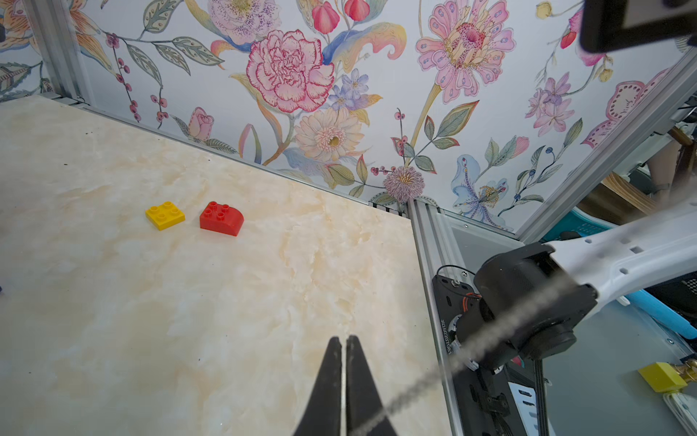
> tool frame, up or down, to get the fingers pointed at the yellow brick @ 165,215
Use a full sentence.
To aim directly at the yellow brick @ 165,215, the end effector must shift, in its own frame, down.
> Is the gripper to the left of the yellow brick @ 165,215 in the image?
nope
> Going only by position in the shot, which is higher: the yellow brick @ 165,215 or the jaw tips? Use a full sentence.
The yellow brick @ 165,215 is higher in the shot.
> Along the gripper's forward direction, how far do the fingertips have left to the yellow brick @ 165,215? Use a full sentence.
The approach-axis offset between the TCP and the yellow brick @ 165,215 is 21.3 centimetres.
